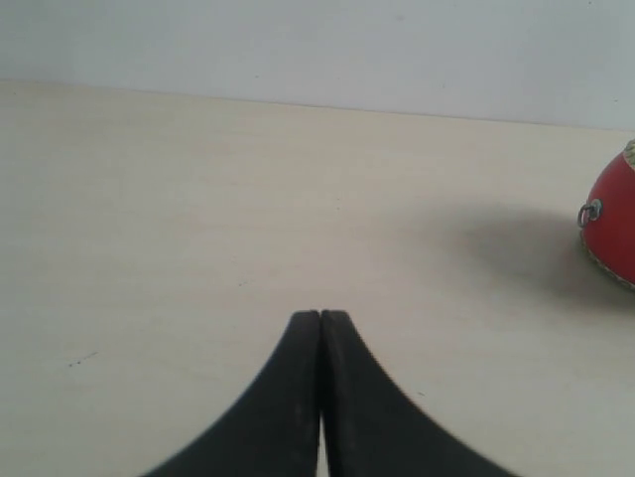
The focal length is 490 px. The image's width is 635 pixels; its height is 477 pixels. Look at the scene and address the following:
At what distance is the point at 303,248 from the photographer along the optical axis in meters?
0.421

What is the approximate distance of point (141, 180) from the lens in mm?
482

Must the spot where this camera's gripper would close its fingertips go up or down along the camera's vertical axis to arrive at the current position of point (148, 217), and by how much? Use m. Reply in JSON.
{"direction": "up", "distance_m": 0.031}

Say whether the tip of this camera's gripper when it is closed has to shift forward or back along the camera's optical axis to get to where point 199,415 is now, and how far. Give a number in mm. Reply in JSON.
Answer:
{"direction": "forward", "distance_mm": 168}

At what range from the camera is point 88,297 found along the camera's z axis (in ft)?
1.158

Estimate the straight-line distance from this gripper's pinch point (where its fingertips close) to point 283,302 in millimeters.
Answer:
251

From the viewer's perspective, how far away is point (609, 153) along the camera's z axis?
644 mm

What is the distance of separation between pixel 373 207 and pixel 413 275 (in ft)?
0.330

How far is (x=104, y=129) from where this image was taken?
560mm

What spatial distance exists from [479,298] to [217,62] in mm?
445

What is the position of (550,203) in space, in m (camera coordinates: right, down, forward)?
(0.250, -0.014, 0.524)

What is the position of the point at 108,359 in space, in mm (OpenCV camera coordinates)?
(-132, 91, 313)

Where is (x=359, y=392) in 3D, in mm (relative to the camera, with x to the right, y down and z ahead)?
(7, 29, 80)

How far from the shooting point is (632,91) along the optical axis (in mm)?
678

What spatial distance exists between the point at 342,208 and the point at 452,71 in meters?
0.299

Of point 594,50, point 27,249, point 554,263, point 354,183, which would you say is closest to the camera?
point 27,249

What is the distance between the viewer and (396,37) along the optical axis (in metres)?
0.626

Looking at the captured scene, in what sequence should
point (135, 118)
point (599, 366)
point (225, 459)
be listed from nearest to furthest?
1. point (225, 459)
2. point (599, 366)
3. point (135, 118)

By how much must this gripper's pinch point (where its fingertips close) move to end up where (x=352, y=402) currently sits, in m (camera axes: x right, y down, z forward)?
(0.004, -0.003, -0.043)

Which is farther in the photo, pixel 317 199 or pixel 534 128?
pixel 534 128

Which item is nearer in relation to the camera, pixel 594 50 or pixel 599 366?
pixel 599 366

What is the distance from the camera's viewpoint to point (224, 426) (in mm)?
70

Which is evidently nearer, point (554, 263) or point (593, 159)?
point (554, 263)

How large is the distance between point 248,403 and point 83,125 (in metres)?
0.563

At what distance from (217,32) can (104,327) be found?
16.40 inches

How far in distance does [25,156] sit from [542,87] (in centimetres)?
63.6

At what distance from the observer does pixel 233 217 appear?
0.449m
